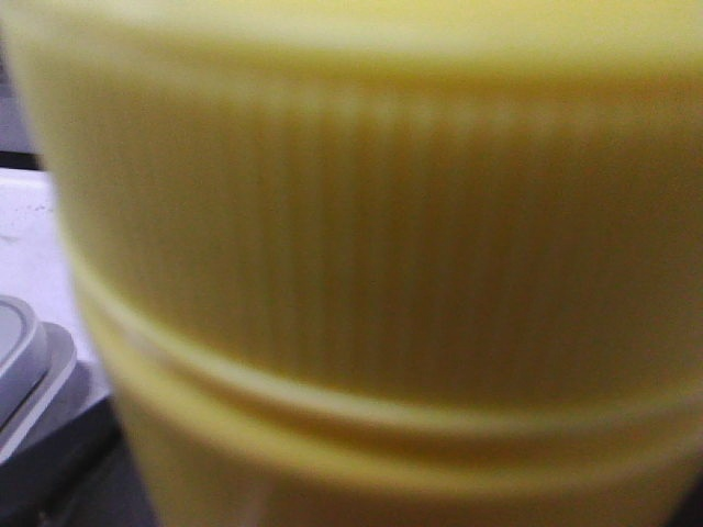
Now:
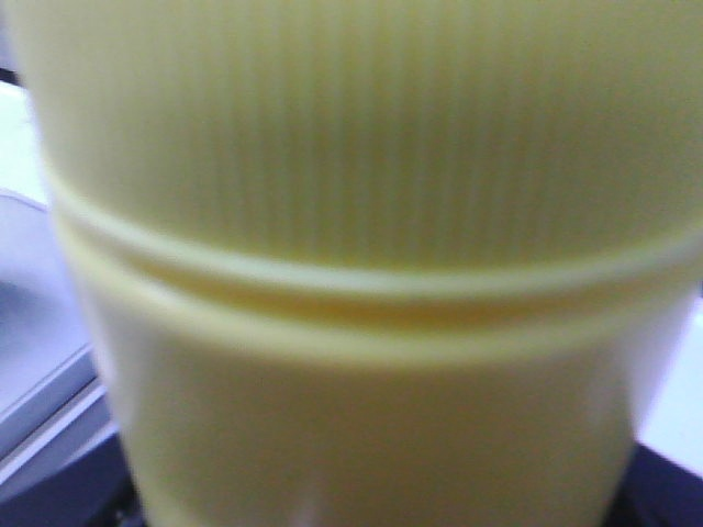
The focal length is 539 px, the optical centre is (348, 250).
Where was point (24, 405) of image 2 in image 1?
out of view
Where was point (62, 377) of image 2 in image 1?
out of view
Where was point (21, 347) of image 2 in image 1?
out of view
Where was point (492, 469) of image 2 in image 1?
on the gripper
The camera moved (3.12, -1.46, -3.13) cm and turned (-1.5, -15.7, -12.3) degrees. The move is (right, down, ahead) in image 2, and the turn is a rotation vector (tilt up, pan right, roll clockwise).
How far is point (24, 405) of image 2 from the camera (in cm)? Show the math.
Same point in image 1: out of view, so can't triangulate
Depth by eye ≈ 19.5 cm
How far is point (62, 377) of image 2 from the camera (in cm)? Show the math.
Same point in image 1: out of view, so can't triangulate
Depth by eye ≈ 20.5 cm
